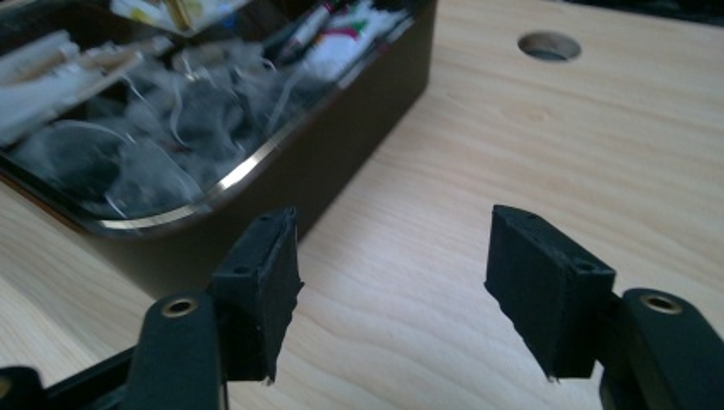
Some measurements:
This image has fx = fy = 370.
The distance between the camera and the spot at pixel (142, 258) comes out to 14 cm.
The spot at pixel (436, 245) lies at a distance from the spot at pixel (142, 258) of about 13 cm.
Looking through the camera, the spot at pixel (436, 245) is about 19 cm away.
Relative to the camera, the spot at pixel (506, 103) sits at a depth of 26 cm.
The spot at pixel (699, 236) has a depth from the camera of 19 cm.
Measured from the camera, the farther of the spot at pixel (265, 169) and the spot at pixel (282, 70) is the spot at pixel (282, 70).
